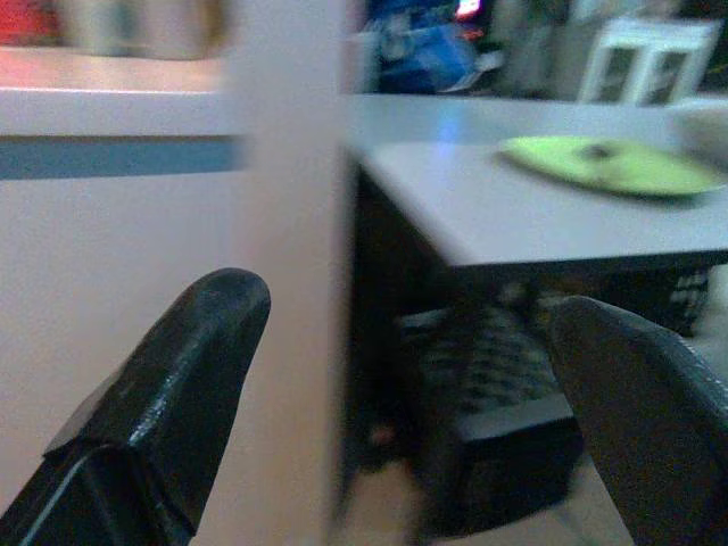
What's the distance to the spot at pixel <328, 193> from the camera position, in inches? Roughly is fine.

18 inches.

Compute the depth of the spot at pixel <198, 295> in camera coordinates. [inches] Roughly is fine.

3 inches.

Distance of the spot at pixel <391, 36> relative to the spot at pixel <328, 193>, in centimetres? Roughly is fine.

75 centimetres.

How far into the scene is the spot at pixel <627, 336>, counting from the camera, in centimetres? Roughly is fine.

8 centimetres.

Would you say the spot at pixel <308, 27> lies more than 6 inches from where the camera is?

Yes.

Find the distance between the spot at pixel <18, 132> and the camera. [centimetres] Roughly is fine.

38 centimetres.

